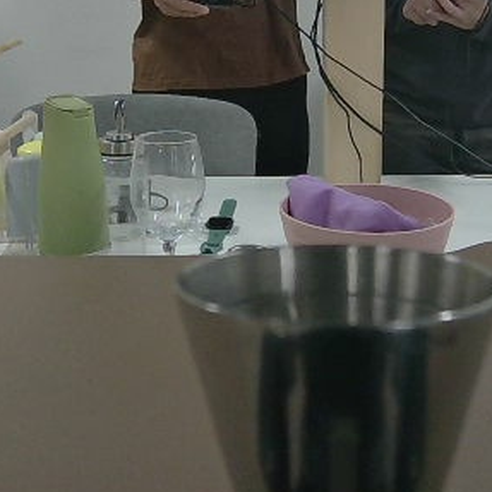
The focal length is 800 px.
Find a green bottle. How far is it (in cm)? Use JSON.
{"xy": [71, 174], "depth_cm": 76.3}
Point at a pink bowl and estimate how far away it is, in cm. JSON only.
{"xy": [419, 204], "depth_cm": 95.4}
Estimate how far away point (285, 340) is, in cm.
21.5
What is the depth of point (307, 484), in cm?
22.1
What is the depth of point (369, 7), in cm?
127.9
